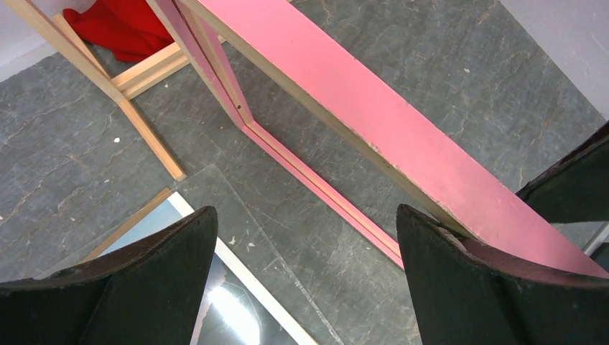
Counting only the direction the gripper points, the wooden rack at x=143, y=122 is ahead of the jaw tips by 22.3cm.
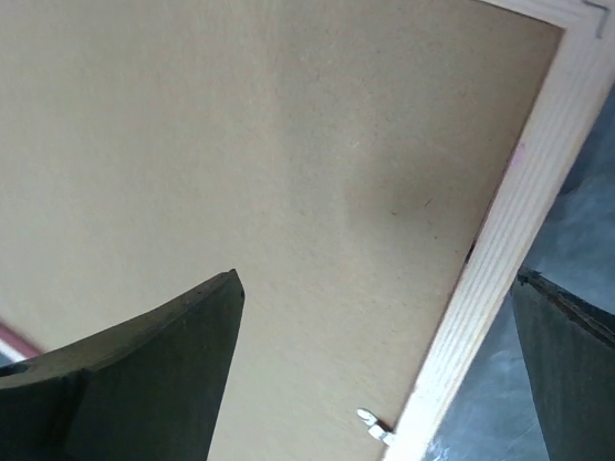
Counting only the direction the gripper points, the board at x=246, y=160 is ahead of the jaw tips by 6.6cm.
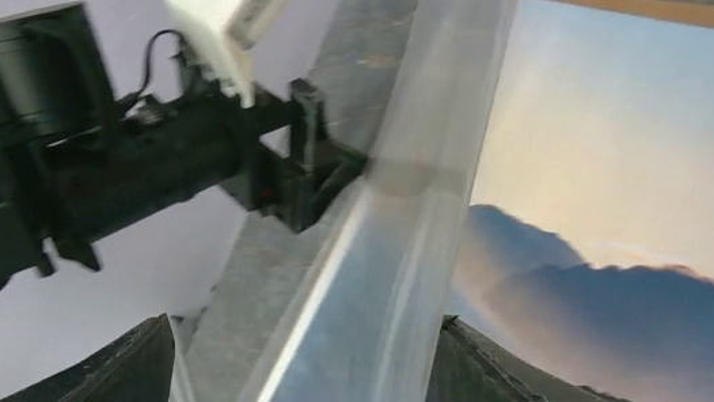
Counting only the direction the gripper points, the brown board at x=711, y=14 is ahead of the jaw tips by 14.4cm.
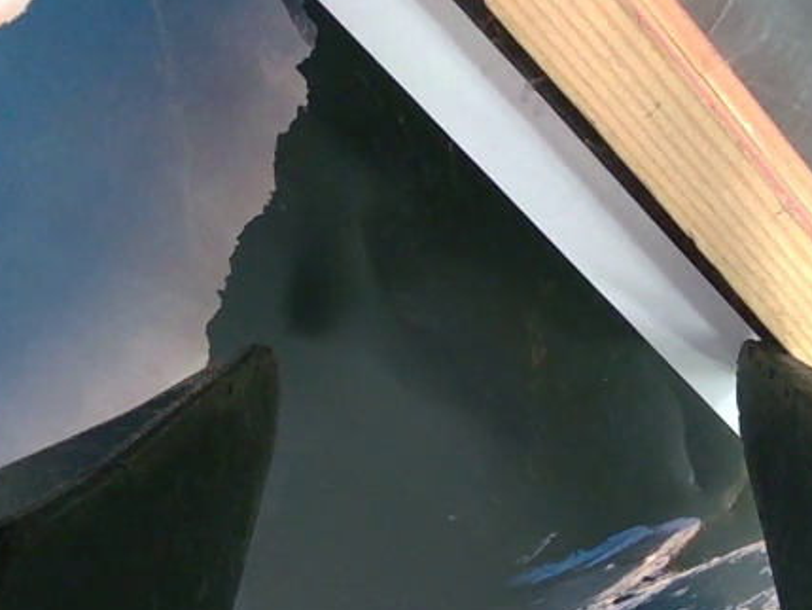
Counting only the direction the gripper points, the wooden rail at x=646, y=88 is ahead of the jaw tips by 1.7cm.
